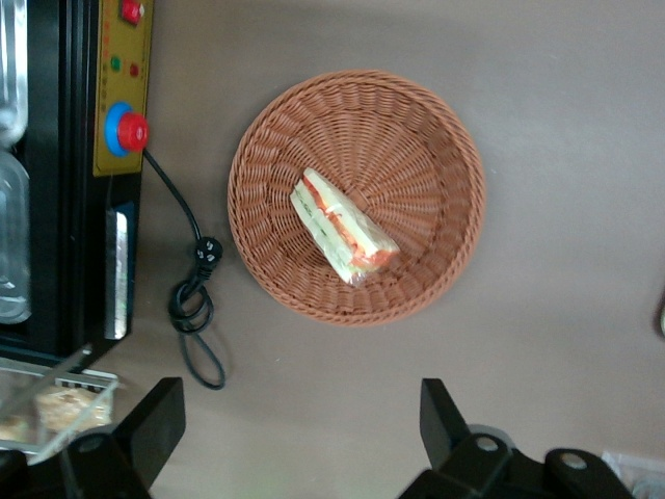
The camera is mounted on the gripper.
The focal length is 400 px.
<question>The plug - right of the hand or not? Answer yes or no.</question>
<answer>No.</answer>
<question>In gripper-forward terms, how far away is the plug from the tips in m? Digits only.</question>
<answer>0.355</answer>
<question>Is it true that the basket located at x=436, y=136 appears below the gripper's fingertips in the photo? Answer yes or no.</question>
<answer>No.</answer>
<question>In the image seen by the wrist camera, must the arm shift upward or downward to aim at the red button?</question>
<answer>up</answer>
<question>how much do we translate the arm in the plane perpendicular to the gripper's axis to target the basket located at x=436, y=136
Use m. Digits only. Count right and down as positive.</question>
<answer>(0.129, -0.135)</answer>
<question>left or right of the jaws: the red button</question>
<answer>left</answer>
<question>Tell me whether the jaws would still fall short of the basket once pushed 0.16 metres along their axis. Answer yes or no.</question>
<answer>Yes.</answer>
